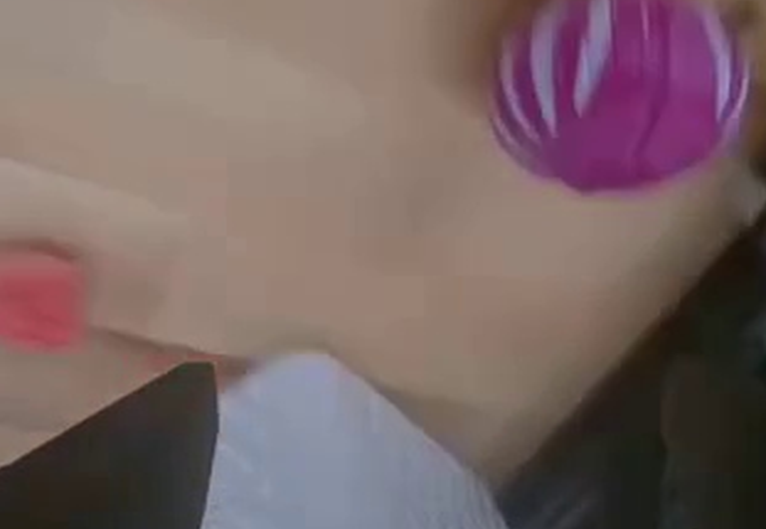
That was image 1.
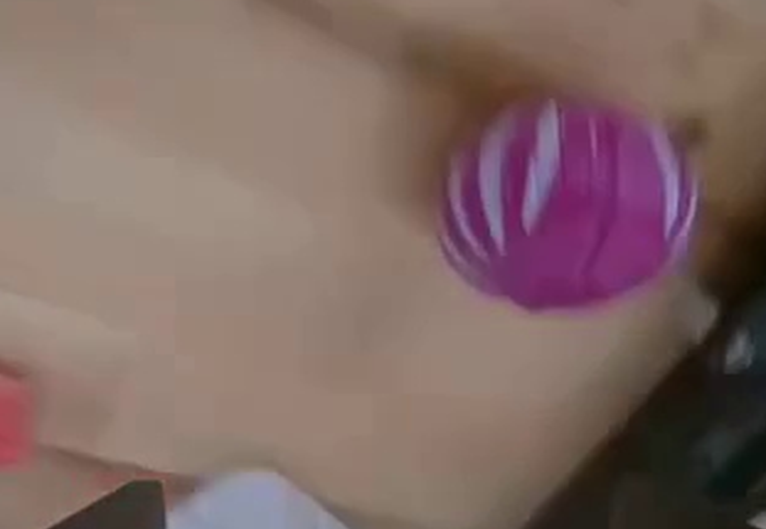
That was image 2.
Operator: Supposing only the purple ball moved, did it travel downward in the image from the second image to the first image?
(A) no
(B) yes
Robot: A
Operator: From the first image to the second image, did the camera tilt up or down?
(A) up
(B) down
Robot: A
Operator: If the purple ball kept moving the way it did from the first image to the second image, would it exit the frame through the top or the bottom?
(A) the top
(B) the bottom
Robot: B
